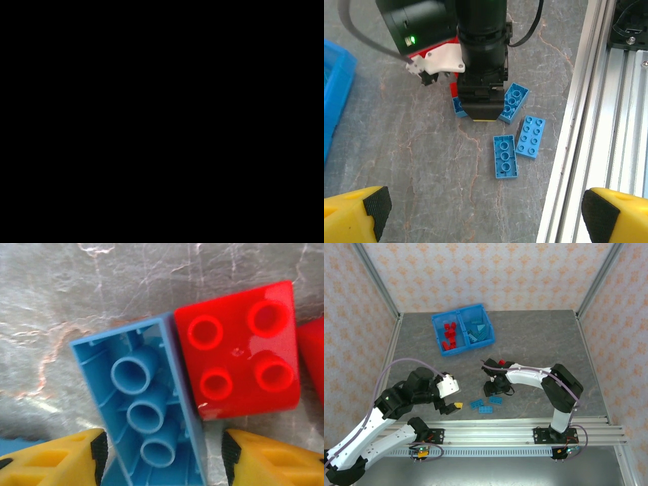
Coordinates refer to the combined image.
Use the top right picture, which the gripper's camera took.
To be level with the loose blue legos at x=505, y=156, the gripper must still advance 18 centimetres.
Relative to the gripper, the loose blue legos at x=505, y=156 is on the right.
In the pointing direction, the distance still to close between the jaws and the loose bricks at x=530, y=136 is 20 centimetres.
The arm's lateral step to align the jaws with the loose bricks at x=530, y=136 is 7 centimetres to the right.
